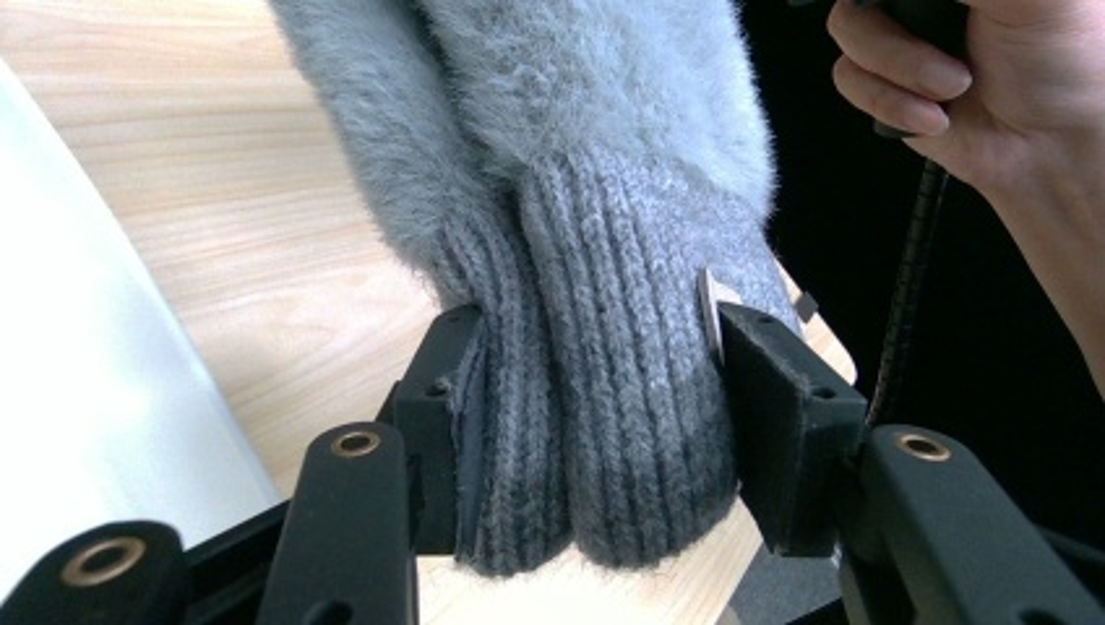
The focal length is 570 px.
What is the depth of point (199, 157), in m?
0.274
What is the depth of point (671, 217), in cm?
9.4
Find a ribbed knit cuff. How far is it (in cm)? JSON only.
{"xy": [624, 227], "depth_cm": 8.9}
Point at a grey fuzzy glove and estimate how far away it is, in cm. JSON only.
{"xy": [363, 45], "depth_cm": 10.1}
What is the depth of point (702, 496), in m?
0.084
